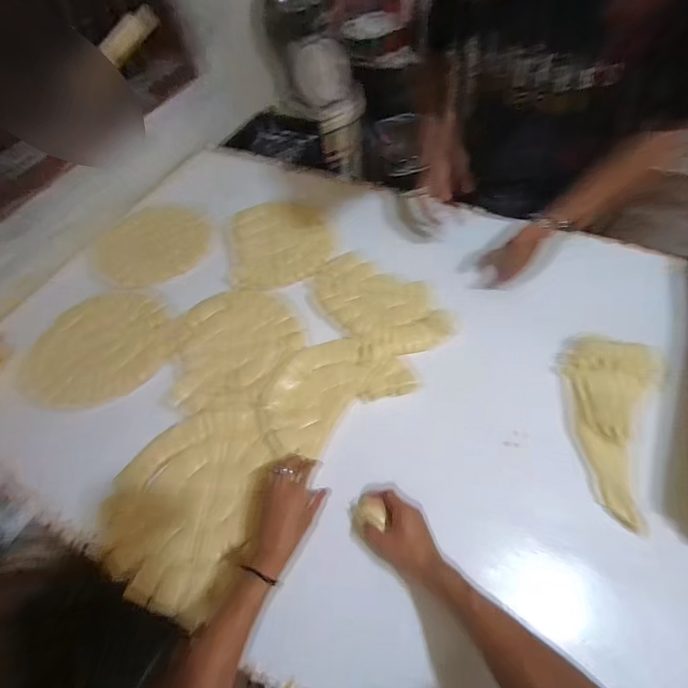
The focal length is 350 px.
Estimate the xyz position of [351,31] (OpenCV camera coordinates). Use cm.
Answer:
(2.9, -122.8, 136.6)

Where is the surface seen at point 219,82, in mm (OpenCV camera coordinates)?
(-394, -826, 1096)

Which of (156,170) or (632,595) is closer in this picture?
(632,595)

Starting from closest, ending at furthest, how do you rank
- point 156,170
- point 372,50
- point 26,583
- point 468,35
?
point 26,583, point 468,35, point 156,170, point 372,50

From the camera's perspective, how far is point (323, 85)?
4.166 ft

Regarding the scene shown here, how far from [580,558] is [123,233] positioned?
3.766 ft

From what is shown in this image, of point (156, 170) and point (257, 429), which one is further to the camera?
point (156, 170)

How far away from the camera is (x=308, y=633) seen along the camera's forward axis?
52.7cm

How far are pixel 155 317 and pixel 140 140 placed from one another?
56.7 centimetres

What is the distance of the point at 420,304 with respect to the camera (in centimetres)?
73.5

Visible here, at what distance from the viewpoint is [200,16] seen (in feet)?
3.233

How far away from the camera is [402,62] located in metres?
1.315

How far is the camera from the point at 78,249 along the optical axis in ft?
2.823

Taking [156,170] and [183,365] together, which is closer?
[183,365]

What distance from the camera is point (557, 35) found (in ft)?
1.771

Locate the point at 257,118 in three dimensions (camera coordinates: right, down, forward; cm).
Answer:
(-30.9, -80.9, 124.4)

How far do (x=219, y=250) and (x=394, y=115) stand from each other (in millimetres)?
1075

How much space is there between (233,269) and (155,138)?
529 millimetres

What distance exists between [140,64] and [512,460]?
1.264 metres

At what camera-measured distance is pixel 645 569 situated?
0.486 meters

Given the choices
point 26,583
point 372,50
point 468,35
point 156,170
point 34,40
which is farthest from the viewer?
point 372,50

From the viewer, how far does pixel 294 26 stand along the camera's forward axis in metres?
1.175

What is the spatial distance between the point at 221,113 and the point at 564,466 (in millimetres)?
1342
